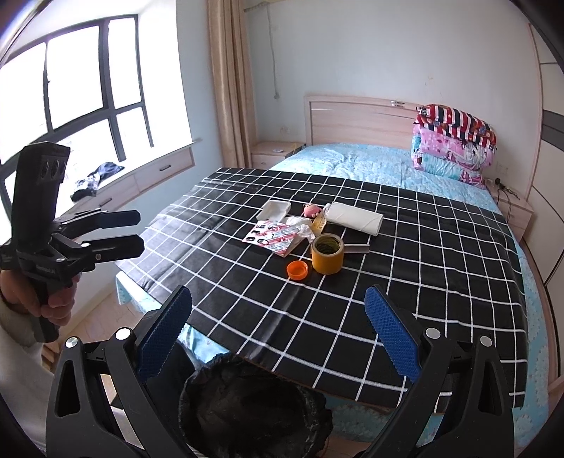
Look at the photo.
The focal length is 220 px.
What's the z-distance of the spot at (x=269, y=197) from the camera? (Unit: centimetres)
51.0 centimetres
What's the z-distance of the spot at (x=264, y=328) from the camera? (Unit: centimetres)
25.1 centimetres
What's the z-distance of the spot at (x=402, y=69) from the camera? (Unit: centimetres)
122.0 centimetres
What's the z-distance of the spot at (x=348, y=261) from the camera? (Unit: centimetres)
32.4 centimetres
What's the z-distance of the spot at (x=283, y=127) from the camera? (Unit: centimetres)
212.7 centimetres
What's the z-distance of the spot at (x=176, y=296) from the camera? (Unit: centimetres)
9.2 centimetres
